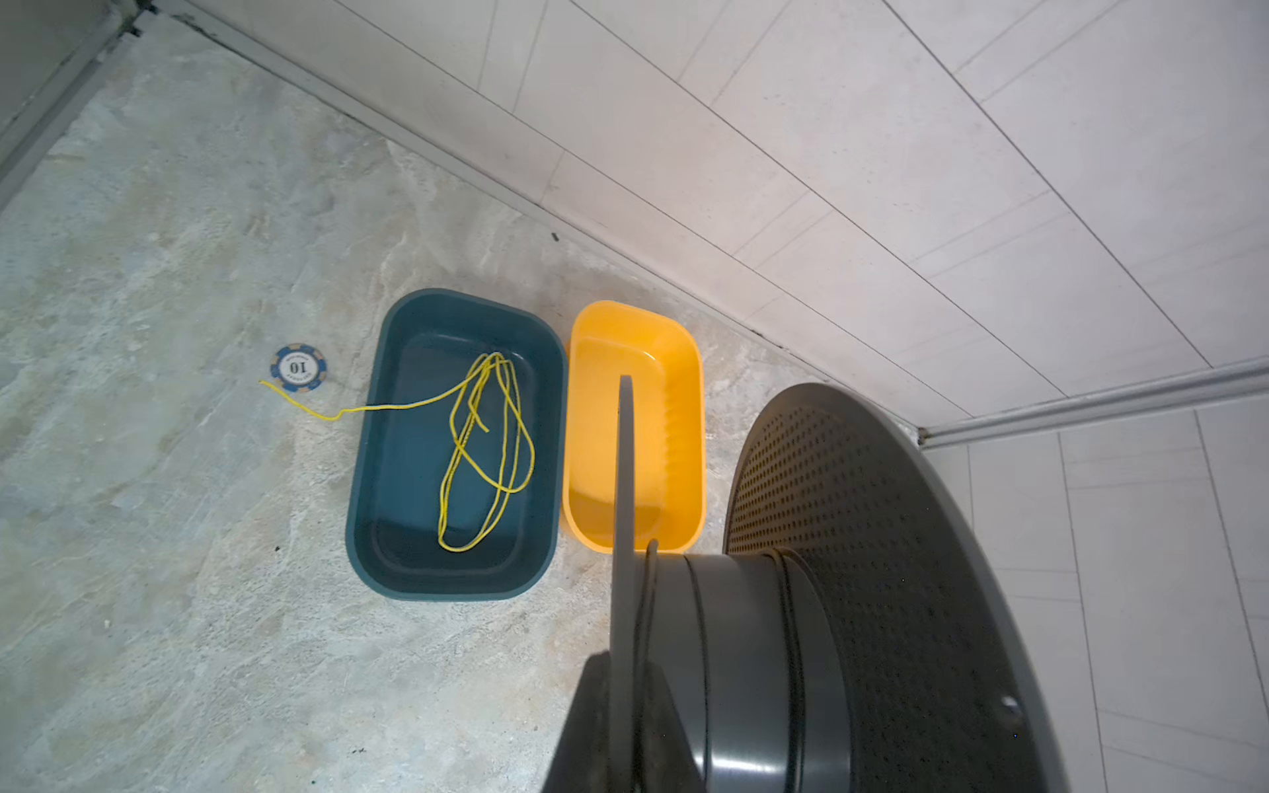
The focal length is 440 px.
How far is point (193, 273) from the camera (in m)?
0.367
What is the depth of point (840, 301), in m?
0.601
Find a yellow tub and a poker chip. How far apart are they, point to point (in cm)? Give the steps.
Yellow tub: at (628, 339), depth: about 53.1 cm
Poker chip: at (297, 370), depth: about 38.4 cm
Offset in the image plane: about 29.4 cm
Depth offset = 53.1 - 38.4 = 14.7 cm
Straight-line distance = sqrt(offset in the image plane^2 + depth offset^2) = sqrt(29.4^2 + 14.7^2) = 32.9 cm
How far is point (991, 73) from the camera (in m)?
0.346
